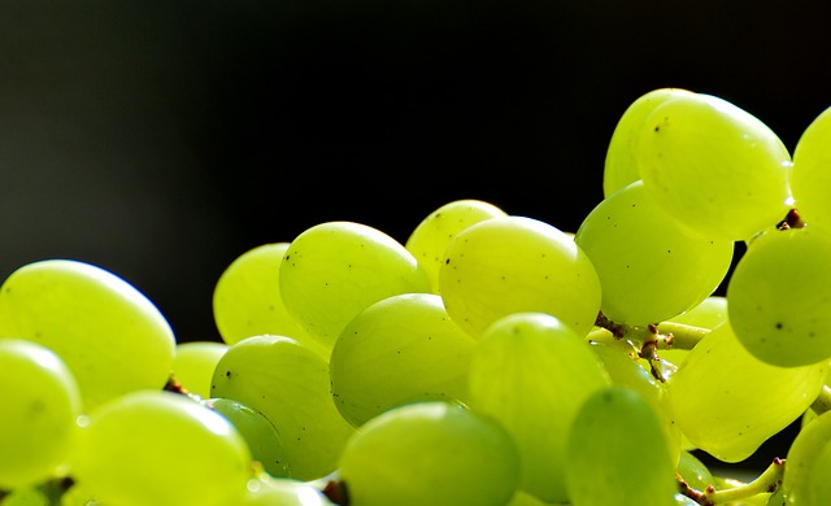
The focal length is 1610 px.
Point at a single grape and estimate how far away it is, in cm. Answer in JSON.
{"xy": [517, 275], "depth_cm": 20.5}
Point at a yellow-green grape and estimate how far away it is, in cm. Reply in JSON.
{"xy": [534, 391], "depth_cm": 18.2}
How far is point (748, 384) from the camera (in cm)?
21.3
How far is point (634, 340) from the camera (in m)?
0.226
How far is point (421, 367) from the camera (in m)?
0.211
